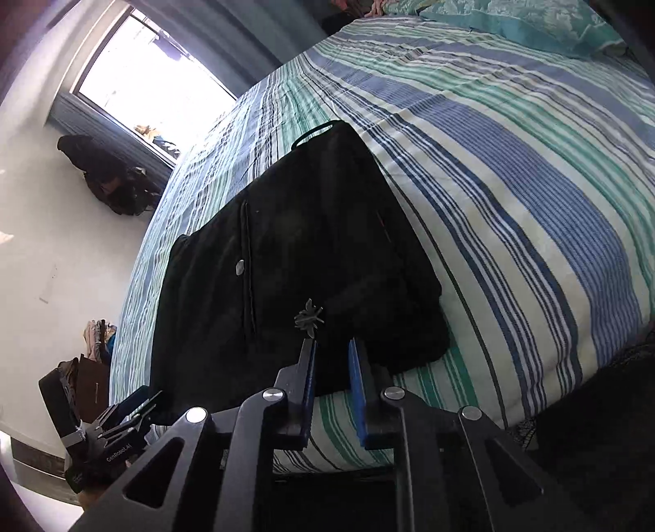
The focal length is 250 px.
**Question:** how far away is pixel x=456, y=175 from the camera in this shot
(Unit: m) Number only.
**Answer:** 0.165

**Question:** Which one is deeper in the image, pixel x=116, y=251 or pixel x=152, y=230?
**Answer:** pixel x=116, y=251

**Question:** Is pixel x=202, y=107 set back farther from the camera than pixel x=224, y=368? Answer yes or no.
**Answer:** Yes.

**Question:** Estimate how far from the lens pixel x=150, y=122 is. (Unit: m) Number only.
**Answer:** 2.017

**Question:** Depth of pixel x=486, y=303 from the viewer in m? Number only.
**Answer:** 0.119

